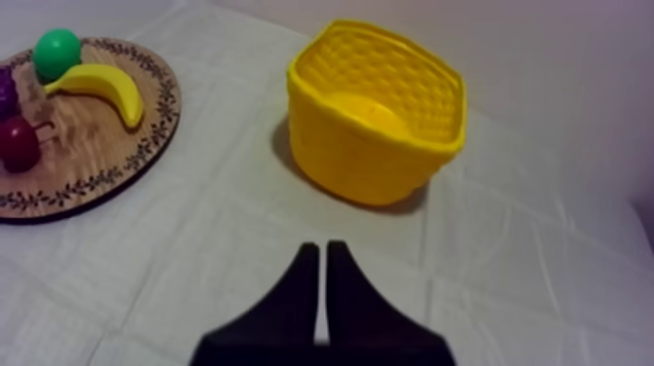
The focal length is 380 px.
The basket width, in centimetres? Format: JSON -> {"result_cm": 16.7}
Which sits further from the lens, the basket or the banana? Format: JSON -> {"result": "basket"}
